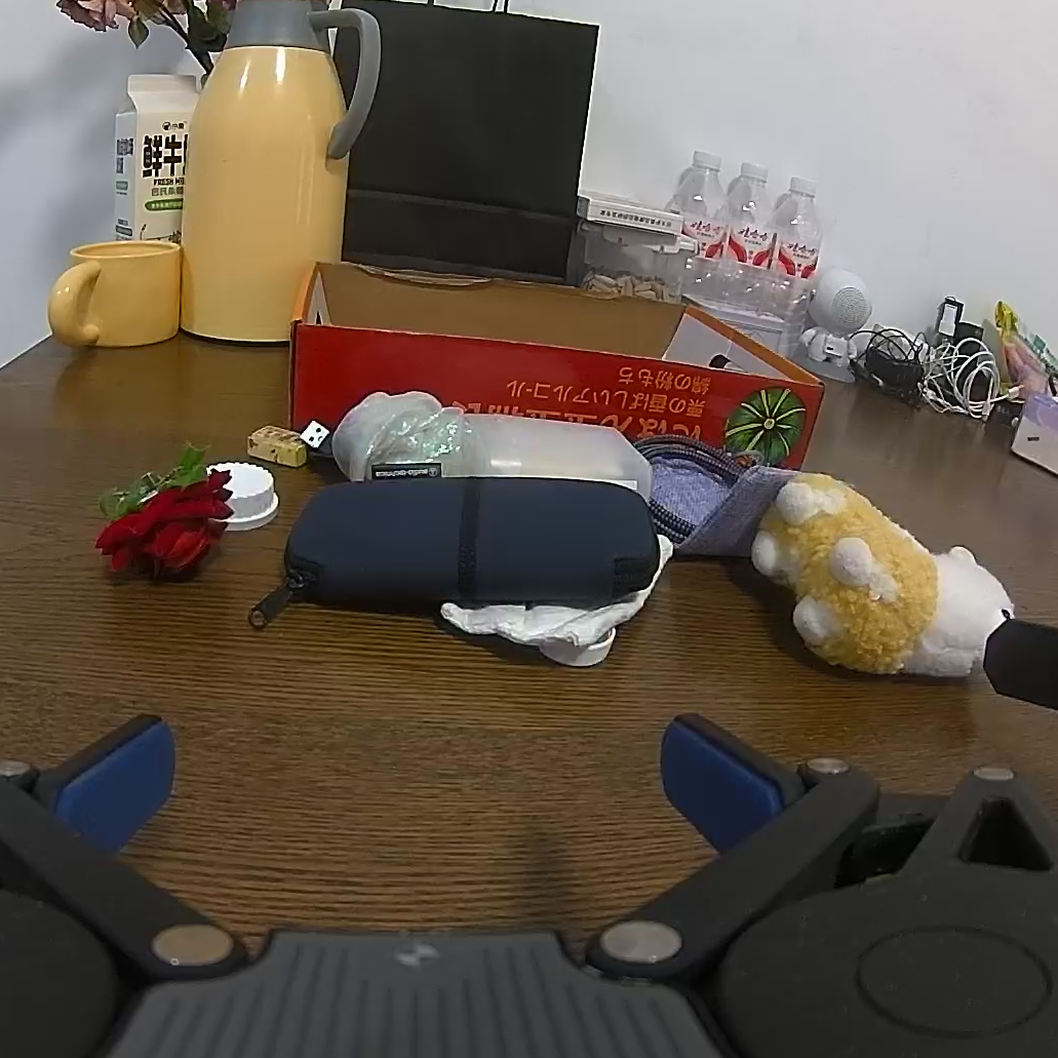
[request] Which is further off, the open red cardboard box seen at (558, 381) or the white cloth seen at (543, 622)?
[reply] the open red cardboard box
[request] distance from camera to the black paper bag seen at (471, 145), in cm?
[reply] approximately 67 cm
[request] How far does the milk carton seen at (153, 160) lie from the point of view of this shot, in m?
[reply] approximately 0.61 m
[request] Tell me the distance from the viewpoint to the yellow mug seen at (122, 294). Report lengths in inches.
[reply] approximately 22 in
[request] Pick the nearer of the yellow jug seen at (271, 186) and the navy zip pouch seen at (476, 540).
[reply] the navy zip pouch
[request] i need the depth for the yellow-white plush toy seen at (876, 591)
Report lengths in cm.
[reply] approximately 25 cm
